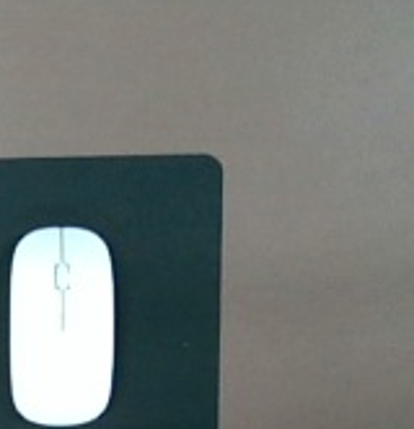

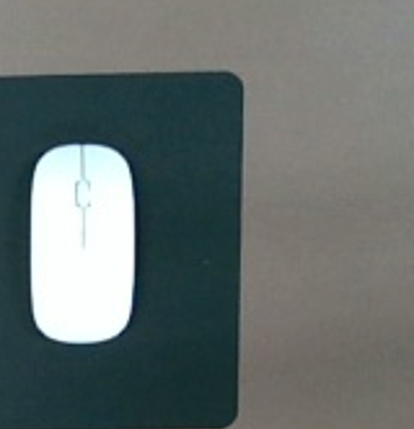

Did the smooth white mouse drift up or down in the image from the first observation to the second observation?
Up.
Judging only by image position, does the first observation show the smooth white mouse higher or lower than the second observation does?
Lower.
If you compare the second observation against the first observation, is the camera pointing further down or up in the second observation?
Down.
